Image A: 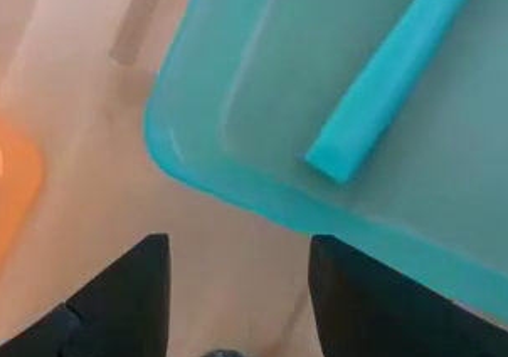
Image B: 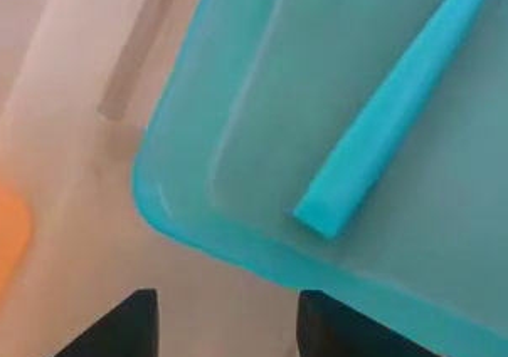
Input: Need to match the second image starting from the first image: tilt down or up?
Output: up
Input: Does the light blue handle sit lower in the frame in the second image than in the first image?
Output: yes
